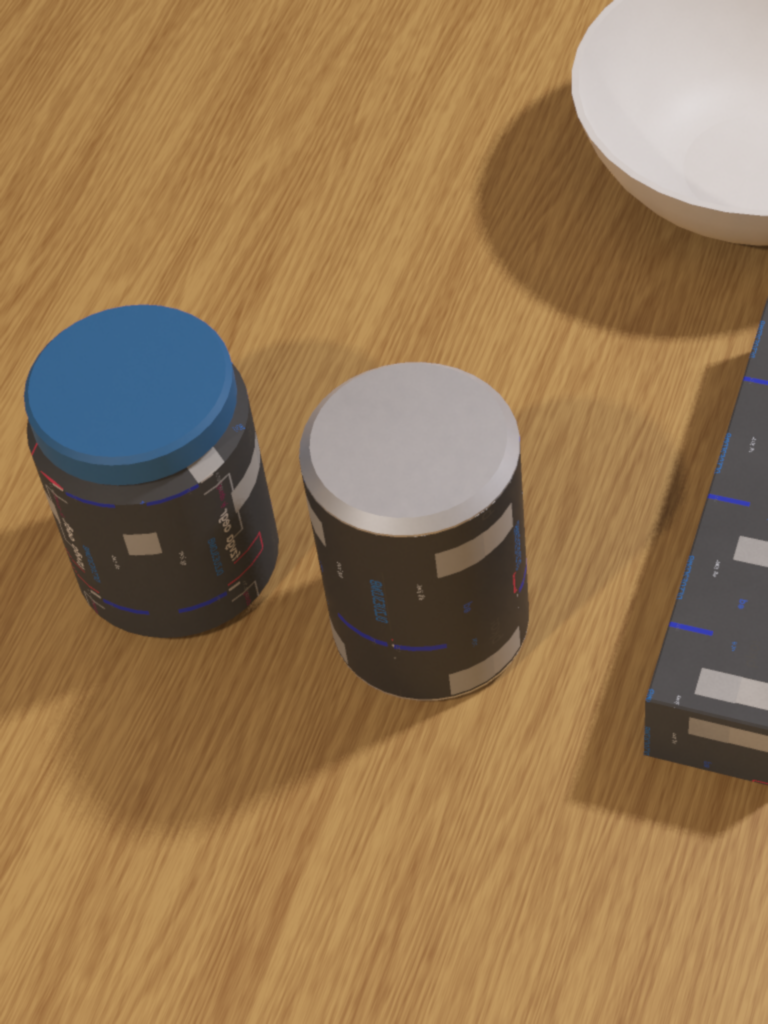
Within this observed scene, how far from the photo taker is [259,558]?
75.8cm

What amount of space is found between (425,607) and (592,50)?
0.994 feet

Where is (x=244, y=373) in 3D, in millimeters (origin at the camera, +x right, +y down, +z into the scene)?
(-58, -58, 845)

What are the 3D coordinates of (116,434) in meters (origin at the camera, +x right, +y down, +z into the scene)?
(-0.091, -0.026, 0.688)

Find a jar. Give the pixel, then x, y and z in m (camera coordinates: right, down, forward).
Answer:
(152,469), at (-0.078, -0.014, 0.687)

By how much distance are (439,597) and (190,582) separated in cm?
10.2

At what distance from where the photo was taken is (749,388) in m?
0.767

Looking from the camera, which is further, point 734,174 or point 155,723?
point 734,174

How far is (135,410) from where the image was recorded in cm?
69.4

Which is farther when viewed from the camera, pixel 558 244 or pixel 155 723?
pixel 558 244

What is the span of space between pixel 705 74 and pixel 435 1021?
45.5cm

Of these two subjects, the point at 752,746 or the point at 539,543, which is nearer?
the point at 752,746

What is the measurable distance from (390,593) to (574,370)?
0.186 metres

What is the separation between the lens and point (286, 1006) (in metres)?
0.675

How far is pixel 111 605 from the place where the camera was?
2.472 feet

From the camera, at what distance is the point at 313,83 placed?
950 mm

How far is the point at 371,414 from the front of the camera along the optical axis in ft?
2.239

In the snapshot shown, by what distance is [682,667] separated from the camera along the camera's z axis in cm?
69.6
